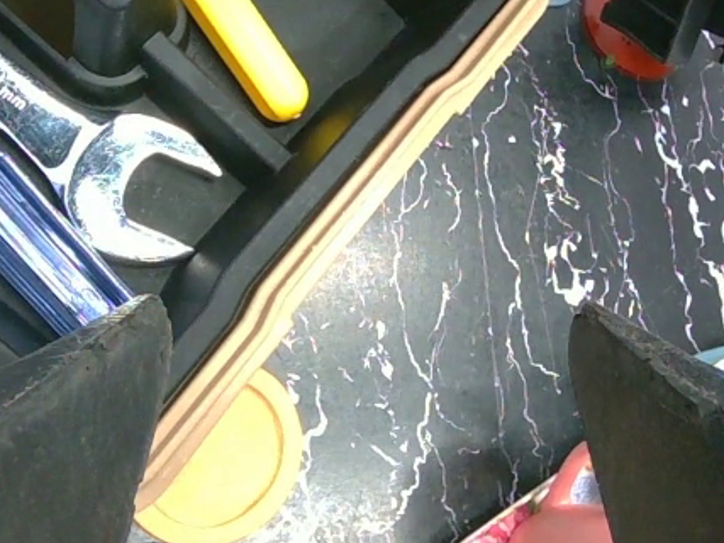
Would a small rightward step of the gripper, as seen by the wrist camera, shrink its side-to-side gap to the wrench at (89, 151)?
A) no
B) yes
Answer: A)
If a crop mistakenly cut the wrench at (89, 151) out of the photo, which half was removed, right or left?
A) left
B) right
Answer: A)
